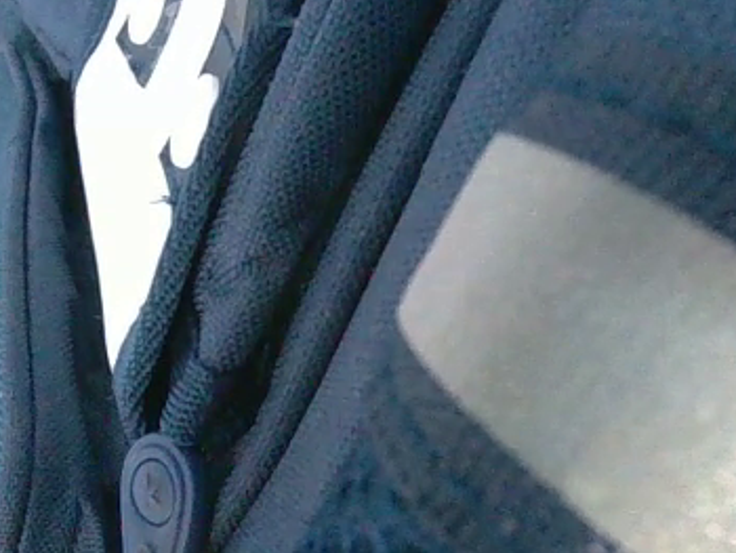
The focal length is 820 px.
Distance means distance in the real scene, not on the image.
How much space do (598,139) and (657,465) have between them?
0.077 ft

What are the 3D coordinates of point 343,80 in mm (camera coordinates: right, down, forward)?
(-3, -25, 110)

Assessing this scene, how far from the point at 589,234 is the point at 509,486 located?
0.75 inches

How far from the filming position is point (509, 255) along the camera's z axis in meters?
0.06

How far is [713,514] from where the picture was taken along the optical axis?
0.176 ft

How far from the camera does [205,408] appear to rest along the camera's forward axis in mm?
127

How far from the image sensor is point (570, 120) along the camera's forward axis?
64 mm

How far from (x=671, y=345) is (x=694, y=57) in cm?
2.0

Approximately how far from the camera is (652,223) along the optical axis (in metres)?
0.06

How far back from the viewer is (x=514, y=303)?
62 mm

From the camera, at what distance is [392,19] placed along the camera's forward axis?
0.354 ft

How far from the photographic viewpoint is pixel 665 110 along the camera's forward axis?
0.06m

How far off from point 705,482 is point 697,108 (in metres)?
0.03

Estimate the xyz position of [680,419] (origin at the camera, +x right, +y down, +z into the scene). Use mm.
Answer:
(20, 9, 55)

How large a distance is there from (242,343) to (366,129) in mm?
36

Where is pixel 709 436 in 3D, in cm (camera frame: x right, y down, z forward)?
(2.2, 1.0, 5.4)

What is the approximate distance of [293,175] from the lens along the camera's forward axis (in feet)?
0.38
